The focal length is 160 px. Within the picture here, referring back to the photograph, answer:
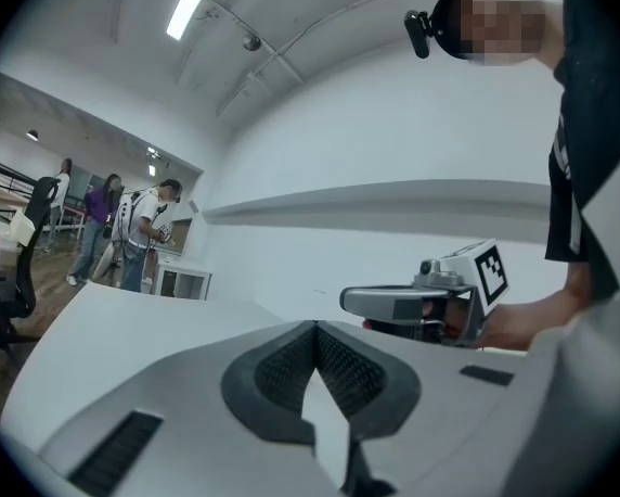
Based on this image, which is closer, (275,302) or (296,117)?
(275,302)

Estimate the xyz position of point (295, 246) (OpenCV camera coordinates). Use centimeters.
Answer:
(-9.3, -1.0, 103.0)

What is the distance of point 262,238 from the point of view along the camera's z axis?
1.271 meters

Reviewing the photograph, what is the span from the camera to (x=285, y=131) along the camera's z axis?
1.206 metres

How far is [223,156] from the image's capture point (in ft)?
7.730

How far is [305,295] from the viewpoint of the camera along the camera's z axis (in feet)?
2.978

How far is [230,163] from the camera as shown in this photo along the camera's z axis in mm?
1933

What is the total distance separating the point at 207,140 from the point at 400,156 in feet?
9.713

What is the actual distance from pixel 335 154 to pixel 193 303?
111.9cm

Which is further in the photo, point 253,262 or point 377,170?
point 253,262

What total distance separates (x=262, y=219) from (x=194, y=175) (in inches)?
179.56

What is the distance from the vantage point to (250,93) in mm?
1631

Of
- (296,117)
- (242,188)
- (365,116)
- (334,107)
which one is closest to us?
(365,116)

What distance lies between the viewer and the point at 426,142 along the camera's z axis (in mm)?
497

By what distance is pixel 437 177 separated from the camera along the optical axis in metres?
0.457

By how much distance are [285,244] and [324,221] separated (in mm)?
322

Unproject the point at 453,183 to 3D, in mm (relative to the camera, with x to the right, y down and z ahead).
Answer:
(513, -223, 442)

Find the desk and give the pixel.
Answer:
[117, 325]
